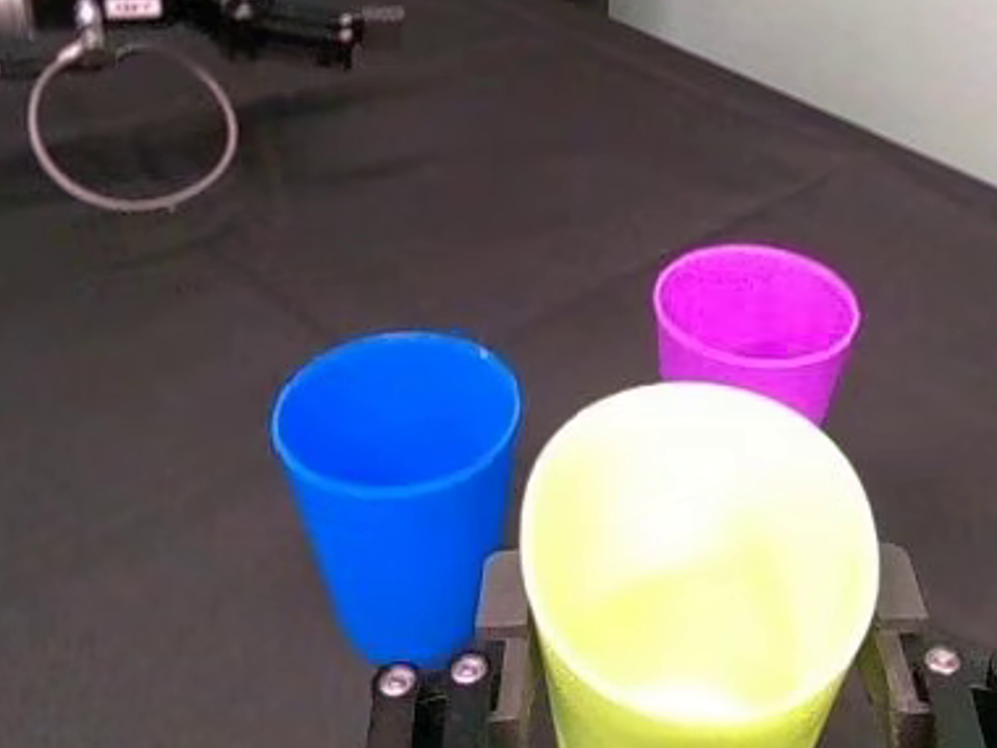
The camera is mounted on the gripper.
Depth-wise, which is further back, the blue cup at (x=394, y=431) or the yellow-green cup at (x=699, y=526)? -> The blue cup
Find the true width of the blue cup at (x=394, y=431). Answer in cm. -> Approximately 5.6cm
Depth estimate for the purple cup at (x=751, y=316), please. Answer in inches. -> Approximately 14.3in
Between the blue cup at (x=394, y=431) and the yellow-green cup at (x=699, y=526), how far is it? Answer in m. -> Approximately 0.150m
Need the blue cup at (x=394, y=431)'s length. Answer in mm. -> Approximately 92mm
